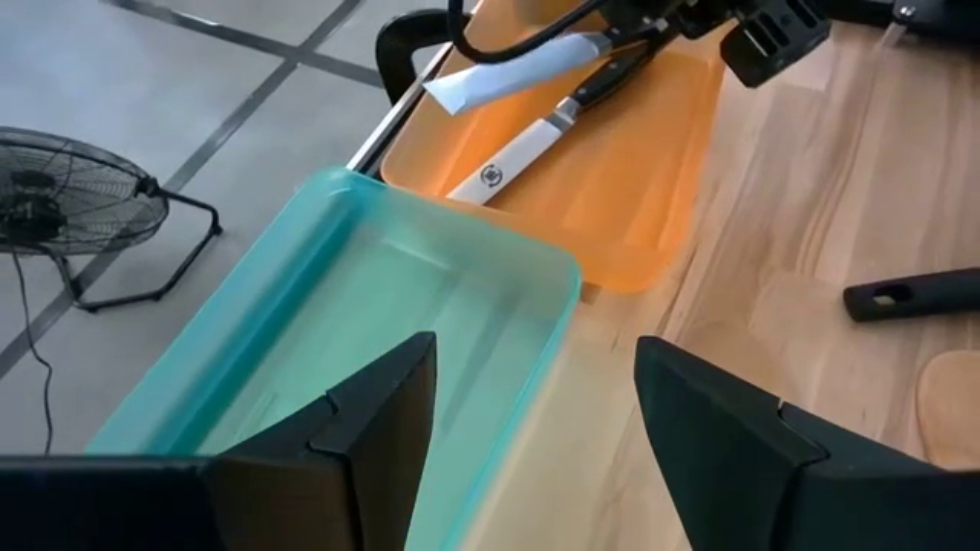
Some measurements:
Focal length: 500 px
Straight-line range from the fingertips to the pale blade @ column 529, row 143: 30.0 cm.
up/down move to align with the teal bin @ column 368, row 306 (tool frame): Down: 7.8 cm.
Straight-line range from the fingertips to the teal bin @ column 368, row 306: 25.0 cm.
